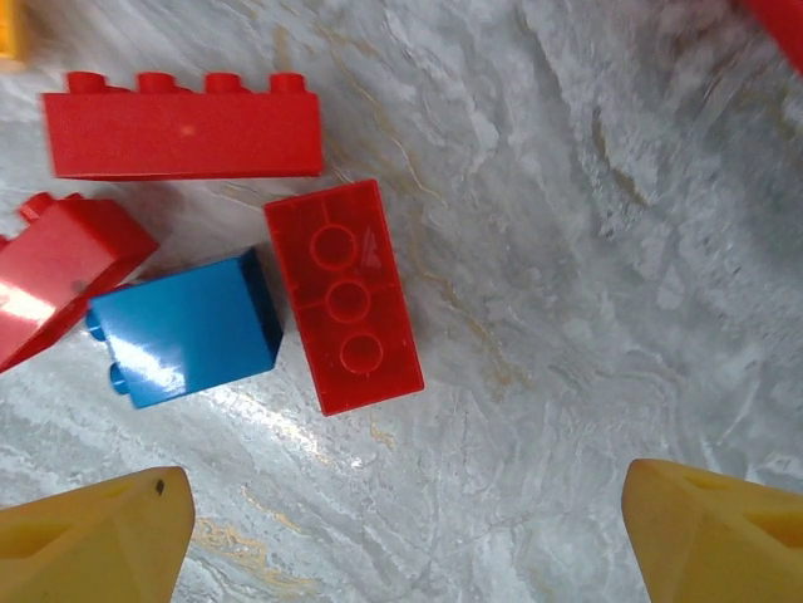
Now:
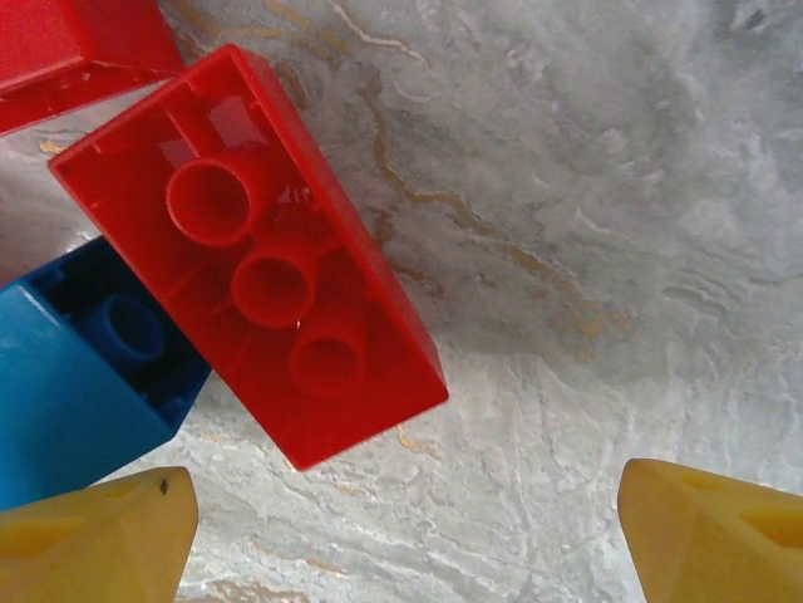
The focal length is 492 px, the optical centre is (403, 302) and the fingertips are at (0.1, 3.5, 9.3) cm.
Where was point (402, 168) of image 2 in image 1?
[420, 258]
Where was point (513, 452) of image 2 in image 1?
[440, 456]
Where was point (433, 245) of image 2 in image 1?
[426, 305]
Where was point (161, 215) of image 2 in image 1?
[300, 246]
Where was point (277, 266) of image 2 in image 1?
[352, 290]
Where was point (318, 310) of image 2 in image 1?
[365, 321]
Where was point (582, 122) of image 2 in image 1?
[520, 259]
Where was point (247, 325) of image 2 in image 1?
[322, 319]
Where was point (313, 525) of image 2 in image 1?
[290, 485]
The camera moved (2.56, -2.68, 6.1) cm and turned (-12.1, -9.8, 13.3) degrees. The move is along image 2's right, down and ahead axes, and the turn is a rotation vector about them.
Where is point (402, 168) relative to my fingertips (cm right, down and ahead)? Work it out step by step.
Same point in image 1: (420, 258)
Lens distortion: small
Corrected for the turn = (420, 258) rotated by (12.1, 9.8, -13.3) degrees = (484, 135)
Shift in x = 484 - 402 = 82 px
Pixels from centre = 484 - 403 = 81 px
Depth = (focal length * move right - pixels from centre * move ahead) / shift = (492 * 2.56 - 81 * 6.1) / 82 = (1259.52 - 494.1) / 82 = 765.42 / 82 = 9.3 cm
Right of the camera = (x - centre x) * depth / focal length = (402 - 403) * 9.3 / 492 = 0.0 cm
Down from the camera = (y - centre y) * depth / focal length = (168 - 302) * 9.3 / 492 = -2.5 cm
From the fingertips = (right, down, depth) - fingertips = (0.0, -2.5, 9.3) - (0.1, 3.5, 9.3) = (-0.1, -6.0, 0.0) cm
Between the fingers? no
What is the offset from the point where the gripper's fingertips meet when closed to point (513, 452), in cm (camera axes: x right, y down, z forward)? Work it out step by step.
Same point in image 1: (440, 456)
Lens distortion: small
Corrected for the turn = (440, 456) rotated by (12.1, 9.8, -13.3) degrees = (546, 329)
Shift in y = 329 - 452 = -123 px
Pixels from centre = 329 - 302 = 27 px
Depth = (focal length * move down - pixels from centre * move ahead) / shift = (492 * (-2.68) - 27 * 6.1) / (-123) = (-1318.56 - 164.7) / (-123) = -1483.26 / (-123) = 12.1 cm
Right of the camera = (x - centre x) * depth / focal length = (513 - 403) * 12.1 / 492 = 2.7 cm
Down from the camera = (y - centre y) * depth / focal length = (452 - 302) * 12.1 / 492 = 3.7 cm
From the fingertips = (right, down, depth) - fingertips = (2.7, 3.7, 12.1) - (0.1, 3.5, 9.3) = (2.6, 0.2, 2.8) cm
Between the fingers? no
